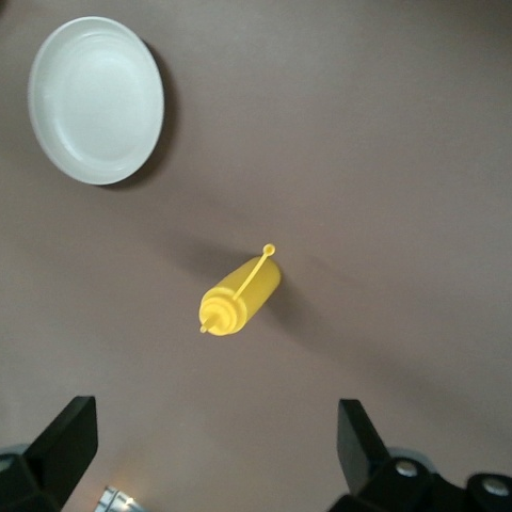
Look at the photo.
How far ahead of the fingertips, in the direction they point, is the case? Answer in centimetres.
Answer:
not in view
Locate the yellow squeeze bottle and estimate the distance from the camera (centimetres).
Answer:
x=239, y=297, 38.5 cm
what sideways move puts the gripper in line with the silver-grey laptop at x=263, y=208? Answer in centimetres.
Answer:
not found
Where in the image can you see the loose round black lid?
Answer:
can't see any loose round black lid
